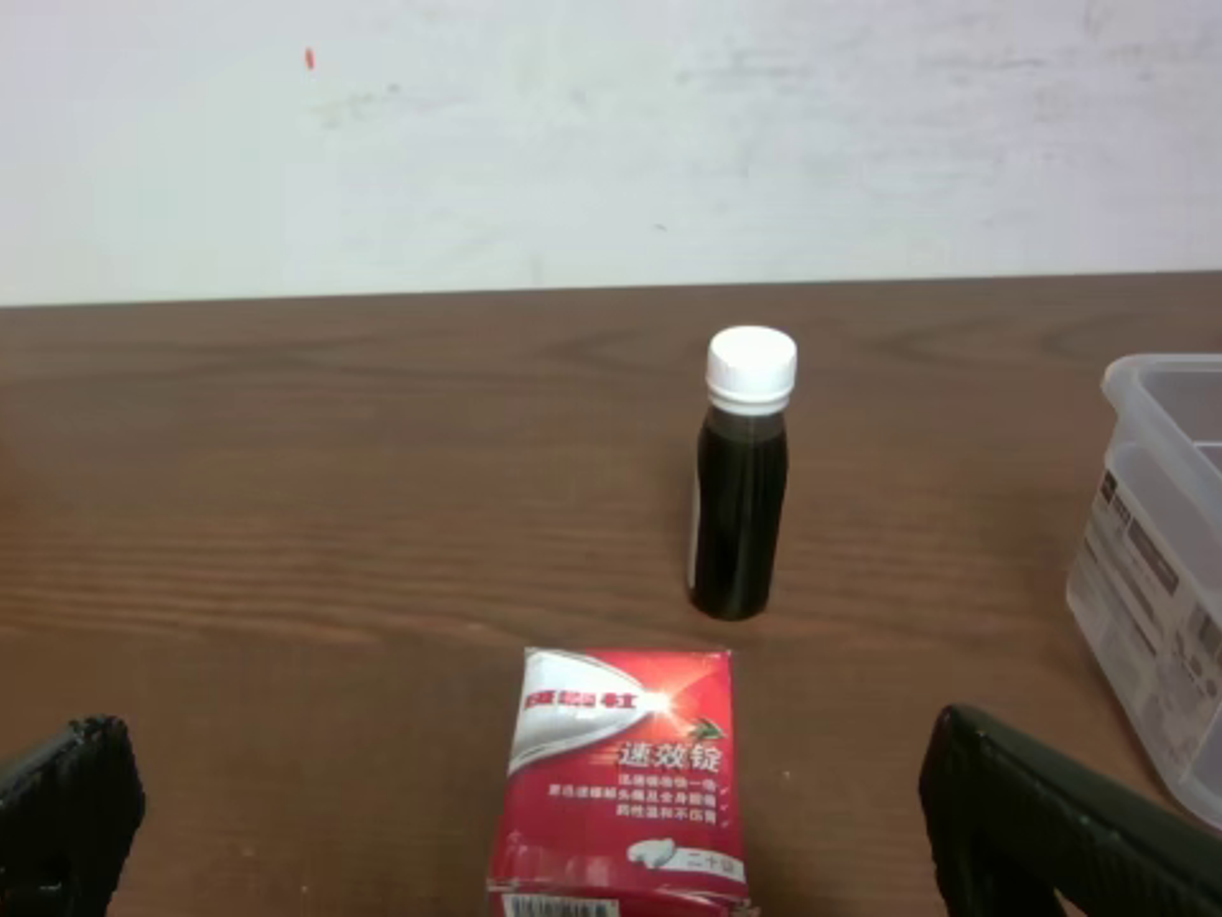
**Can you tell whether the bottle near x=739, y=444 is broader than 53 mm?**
No

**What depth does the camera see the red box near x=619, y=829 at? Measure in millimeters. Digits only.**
197

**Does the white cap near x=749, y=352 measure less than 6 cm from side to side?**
Yes

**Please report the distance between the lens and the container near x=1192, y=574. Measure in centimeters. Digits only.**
22.9

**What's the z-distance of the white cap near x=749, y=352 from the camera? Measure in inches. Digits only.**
10.8

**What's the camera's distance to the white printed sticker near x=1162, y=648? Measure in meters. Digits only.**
0.248

